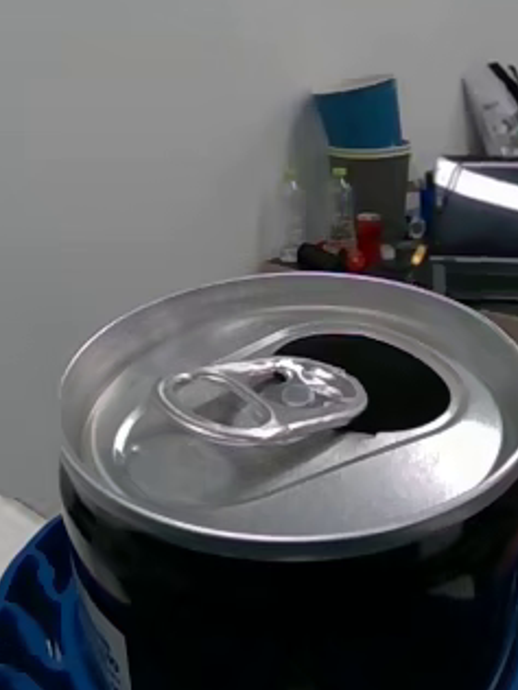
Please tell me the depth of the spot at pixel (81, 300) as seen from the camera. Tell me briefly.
The distance from the camera to the spot at pixel (81, 300) is 162.6 centimeters.

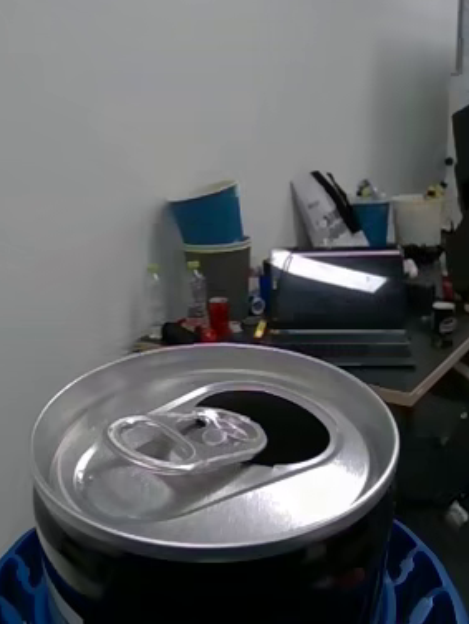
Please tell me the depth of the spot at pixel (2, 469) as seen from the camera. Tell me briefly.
The distance from the camera to the spot at pixel (2, 469) is 150.3 centimeters.

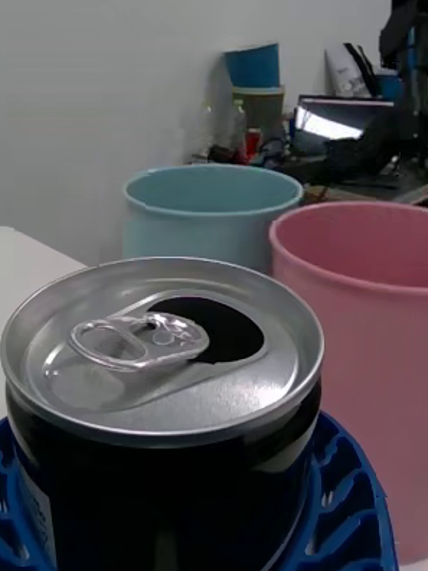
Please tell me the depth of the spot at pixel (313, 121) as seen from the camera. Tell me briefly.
The distance from the camera to the spot at pixel (313, 121) is 200.1 centimeters.

